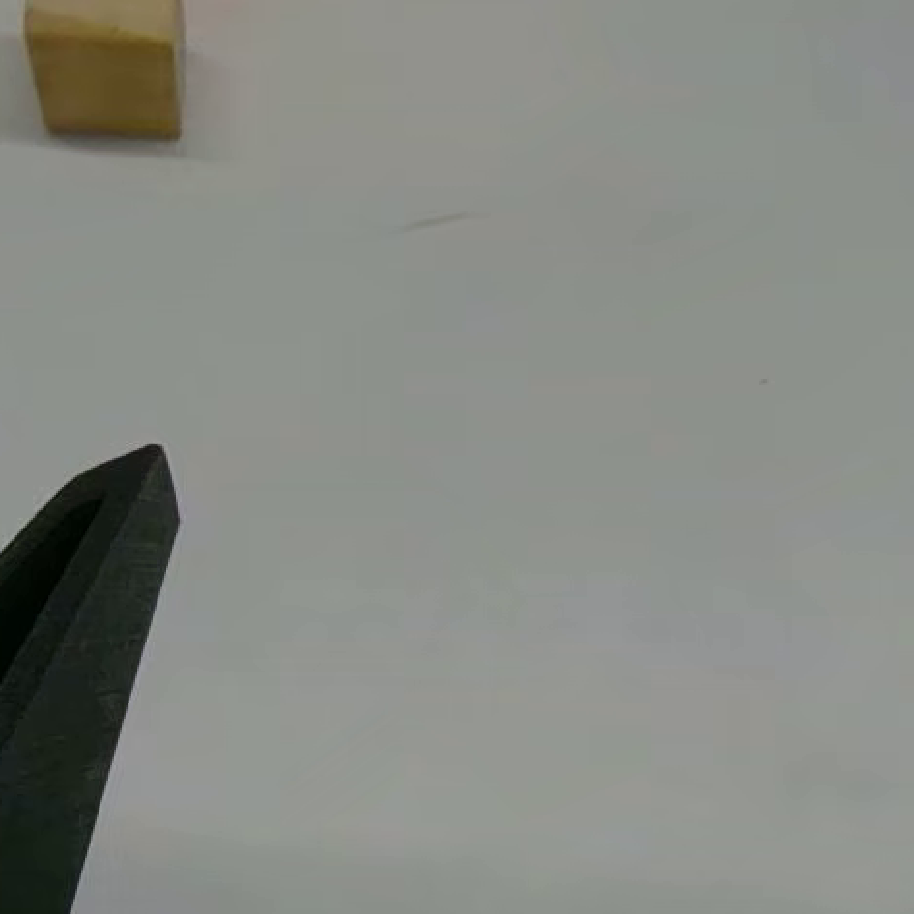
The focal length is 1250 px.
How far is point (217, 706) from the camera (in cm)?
20.5
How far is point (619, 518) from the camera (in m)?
0.239
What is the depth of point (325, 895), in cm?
19.5
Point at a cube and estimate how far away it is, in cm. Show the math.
Position in the image: (103, 18)
Edge pixels: (23, 33), (182, 37)
Span in pixels = sqrt((182 - 23)^2 + (37 - 33)^2) = 159 px
True span: about 2.9 cm
Depth = focal length * true span / span in pixels = 1250 * 2.9 / 159 = 22.8 cm
